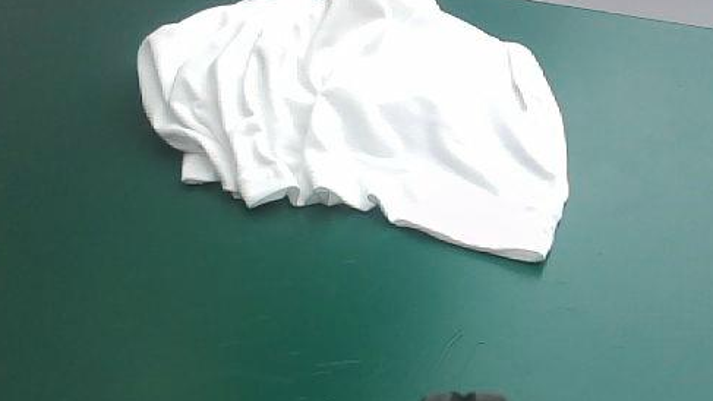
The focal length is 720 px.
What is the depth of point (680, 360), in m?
0.376
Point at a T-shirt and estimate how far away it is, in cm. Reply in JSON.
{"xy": [379, 114], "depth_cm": 51.6}
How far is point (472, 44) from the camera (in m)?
0.553
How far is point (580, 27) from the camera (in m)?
0.697
